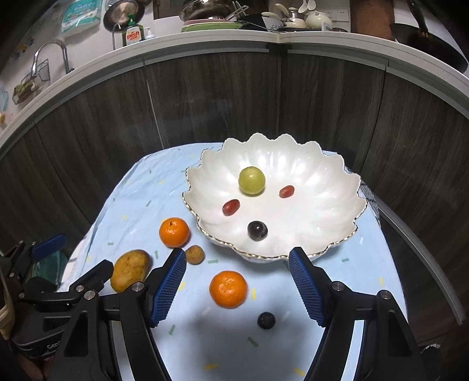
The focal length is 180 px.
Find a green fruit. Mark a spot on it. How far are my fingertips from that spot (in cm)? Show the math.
Where the fingertips would meet: pixel (239, 251), depth ≈ 12.9 cm
Green fruit: pixel (251, 180), depth ≈ 29.9 cm
Forward = object depth − fingertip depth = 29.9 − 12.9 = 17.0 cm
Right of the fingertips ≈ 2.2 cm
Down from the fingertips ≈ -7.1 cm
Straight-line distance = √(forward² + right² + down²) = √(17.0² + 2.2² + (-7.1)²) = 18.6 cm
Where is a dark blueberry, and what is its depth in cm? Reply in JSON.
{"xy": [266, 320], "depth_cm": 16.9}
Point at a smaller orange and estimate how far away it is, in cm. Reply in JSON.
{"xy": [175, 233], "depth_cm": 24.3}
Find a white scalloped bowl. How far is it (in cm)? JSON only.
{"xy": [316, 219], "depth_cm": 27.2}
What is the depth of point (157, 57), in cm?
33.2
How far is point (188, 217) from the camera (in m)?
0.300
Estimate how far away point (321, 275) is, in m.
0.082
